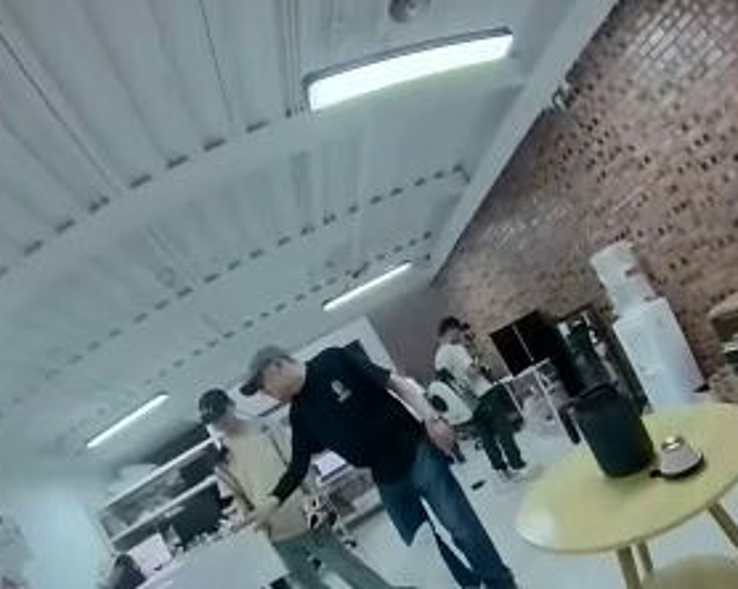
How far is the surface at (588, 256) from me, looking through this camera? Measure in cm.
301.8

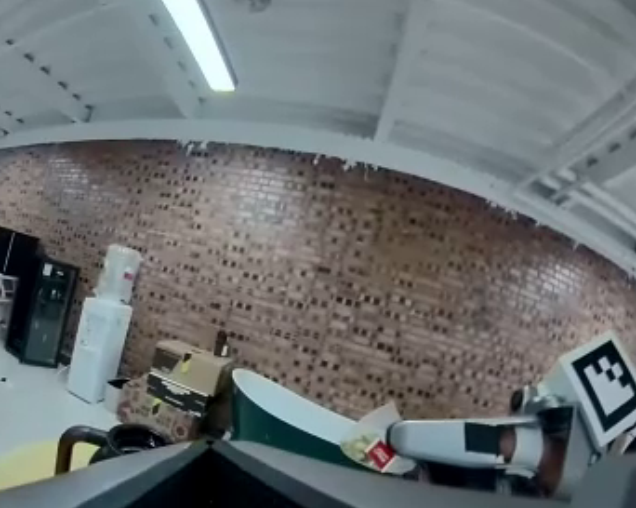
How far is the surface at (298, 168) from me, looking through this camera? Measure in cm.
236.4

